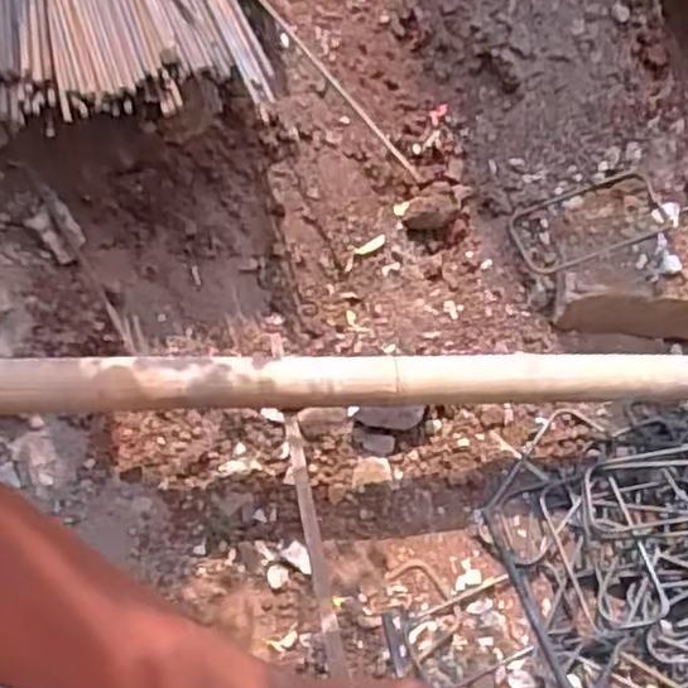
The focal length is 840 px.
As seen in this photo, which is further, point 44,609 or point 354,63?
point 354,63

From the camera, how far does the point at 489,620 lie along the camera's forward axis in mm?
1237

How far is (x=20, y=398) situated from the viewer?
108.6 centimetres

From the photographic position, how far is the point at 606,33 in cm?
140.8

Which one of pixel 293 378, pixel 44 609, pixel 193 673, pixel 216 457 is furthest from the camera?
pixel 216 457

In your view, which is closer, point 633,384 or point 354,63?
point 633,384

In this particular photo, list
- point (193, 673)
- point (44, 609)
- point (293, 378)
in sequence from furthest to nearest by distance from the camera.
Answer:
point (293, 378)
point (193, 673)
point (44, 609)

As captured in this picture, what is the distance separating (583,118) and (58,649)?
1.265m

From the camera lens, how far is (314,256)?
140.5 centimetres

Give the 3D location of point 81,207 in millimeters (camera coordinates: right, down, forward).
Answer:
(-360, -183, 1270)

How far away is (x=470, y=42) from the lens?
142.1 centimetres

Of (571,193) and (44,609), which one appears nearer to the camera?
(44,609)

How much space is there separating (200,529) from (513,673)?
521mm

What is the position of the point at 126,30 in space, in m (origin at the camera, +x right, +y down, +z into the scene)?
(-0.270, -0.391, 1.185)

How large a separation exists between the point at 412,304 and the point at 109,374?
1.591ft

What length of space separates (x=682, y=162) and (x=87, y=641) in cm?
131.7

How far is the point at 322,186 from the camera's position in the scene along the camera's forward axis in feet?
4.586

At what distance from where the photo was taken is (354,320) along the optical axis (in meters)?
1.360

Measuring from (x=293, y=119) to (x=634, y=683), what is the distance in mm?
1013

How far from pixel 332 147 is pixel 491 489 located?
1.953 feet

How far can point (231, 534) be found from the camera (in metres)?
1.276

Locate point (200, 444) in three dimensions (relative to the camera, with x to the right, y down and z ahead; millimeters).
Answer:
(-212, 154, 1286)

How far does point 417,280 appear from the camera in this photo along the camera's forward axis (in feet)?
4.531
